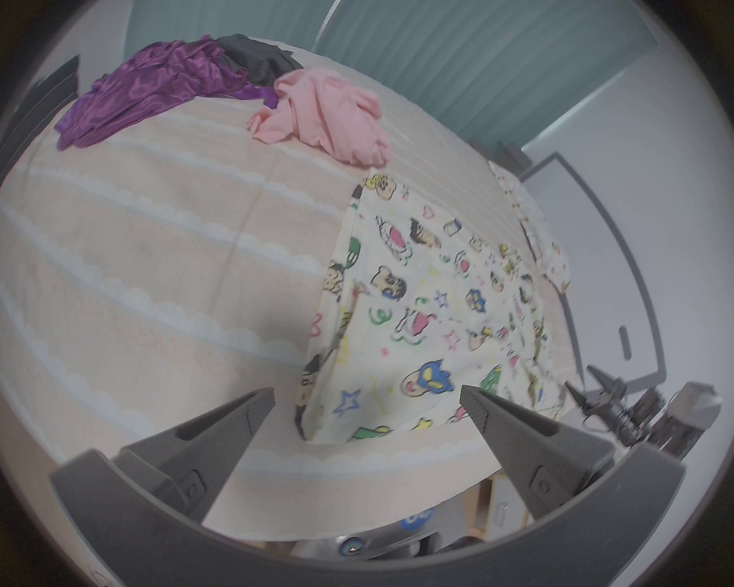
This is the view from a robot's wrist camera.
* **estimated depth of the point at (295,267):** 164 mm
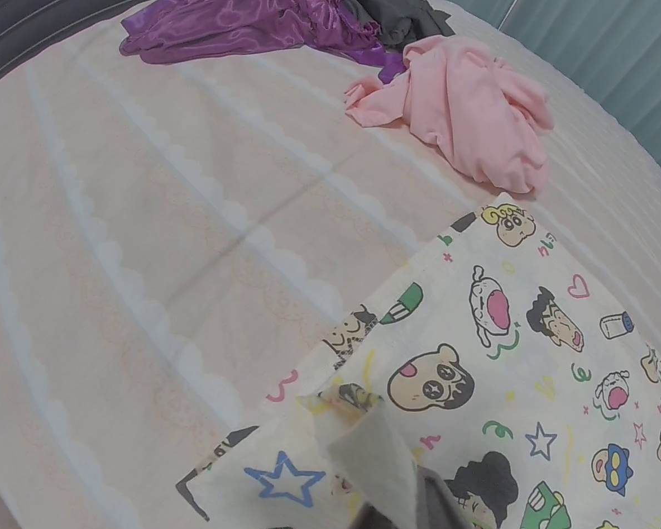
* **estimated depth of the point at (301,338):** 155 mm
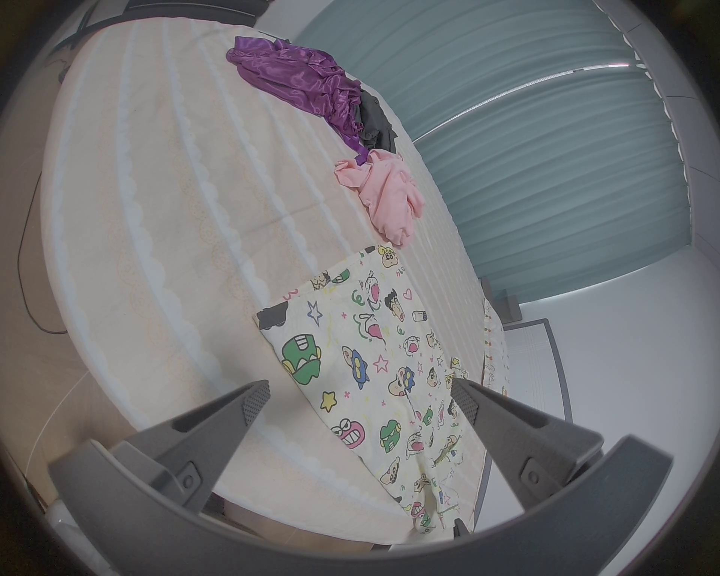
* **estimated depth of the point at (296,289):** 208 mm
